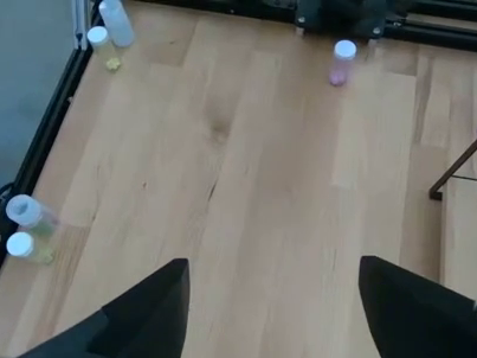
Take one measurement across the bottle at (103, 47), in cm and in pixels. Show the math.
Real size ~ 6.3 cm
Edges: (93, 27), (115, 69)
Size in pixels = sqrt((115 - 93)**2 + (69 - 27)**2) = 47 px
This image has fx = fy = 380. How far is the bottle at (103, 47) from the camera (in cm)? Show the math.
Depth = focal length * real size / size in pixels = 380 * 6.3 / 47 = 50.9 cm
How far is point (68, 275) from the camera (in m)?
0.469
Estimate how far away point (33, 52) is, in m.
1.678
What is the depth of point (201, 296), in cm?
45.2
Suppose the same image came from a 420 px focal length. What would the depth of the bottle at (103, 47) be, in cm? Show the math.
Depth = focal length * real size / size in pixels = 420 * 6.3 / 47 = 56.3 cm
